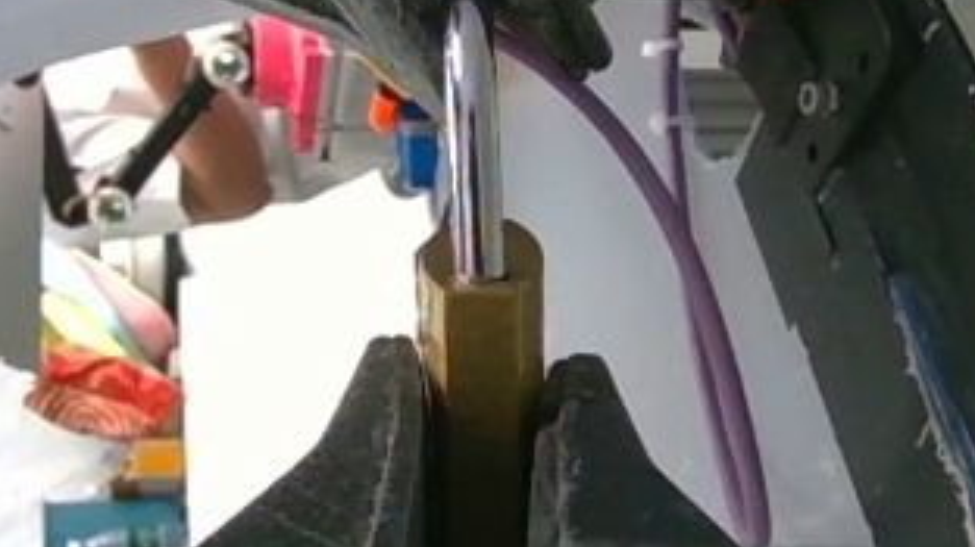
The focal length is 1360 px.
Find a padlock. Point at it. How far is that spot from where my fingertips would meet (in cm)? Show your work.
Where the fingertips would meet: at (515, 370), depth: about 14.9 cm
Padlock: at (482, 254), depth: about 12.5 cm
Ahead = object depth - fingertip depth = 12.5 - 14.9 = -2.4 cm
Right of the fingertips: about -0.2 cm
Down from the fingertips: about -1.4 cm
Distance = sqrt(ahead^2 + right^2 + down^2) = sqrt((-2.4)^2 + (-0.2)^2 + (-1.4)^2) = 2.8 cm
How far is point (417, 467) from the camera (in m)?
0.11
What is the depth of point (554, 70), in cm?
13.6
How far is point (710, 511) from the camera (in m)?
0.52
